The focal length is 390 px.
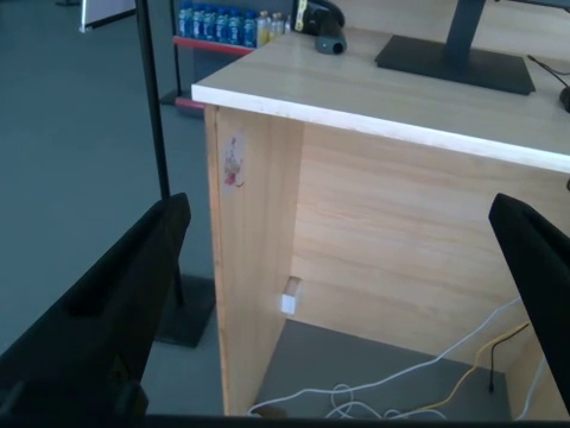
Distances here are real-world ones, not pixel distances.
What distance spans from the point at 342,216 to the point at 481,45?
0.506 metres

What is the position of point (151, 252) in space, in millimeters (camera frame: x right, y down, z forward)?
(-34, 10, 102)

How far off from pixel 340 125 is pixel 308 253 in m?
0.728

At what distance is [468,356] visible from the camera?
3.844ft

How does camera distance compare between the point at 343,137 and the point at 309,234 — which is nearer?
the point at 343,137

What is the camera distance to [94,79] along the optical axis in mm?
2615

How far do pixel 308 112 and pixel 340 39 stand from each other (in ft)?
0.725

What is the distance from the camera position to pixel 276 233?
92.3 centimetres

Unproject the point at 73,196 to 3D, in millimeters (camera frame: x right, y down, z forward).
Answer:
(-983, -79, 1879)

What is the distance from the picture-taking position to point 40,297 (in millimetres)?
1499

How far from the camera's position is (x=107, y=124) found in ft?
7.466

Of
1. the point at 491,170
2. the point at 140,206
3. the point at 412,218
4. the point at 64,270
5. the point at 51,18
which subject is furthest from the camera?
the point at 51,18

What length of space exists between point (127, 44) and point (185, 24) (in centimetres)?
143.5

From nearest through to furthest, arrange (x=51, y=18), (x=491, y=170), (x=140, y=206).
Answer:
1. (x=491, y=170)
2. (x=140, y=206)
3. (x=51, y=18)

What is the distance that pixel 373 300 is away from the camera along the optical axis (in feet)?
3.827

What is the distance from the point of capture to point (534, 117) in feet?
1.482

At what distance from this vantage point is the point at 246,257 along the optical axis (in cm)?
77.0

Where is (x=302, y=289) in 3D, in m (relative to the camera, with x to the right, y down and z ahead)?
(0.055, 0.238, 1.224)

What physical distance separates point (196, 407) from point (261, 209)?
720mm

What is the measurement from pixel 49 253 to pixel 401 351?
1.424 meters

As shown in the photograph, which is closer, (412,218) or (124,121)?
(412,218)

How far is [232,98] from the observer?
1.545 ft

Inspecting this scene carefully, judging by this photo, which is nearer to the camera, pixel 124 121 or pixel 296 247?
pixel 296 247
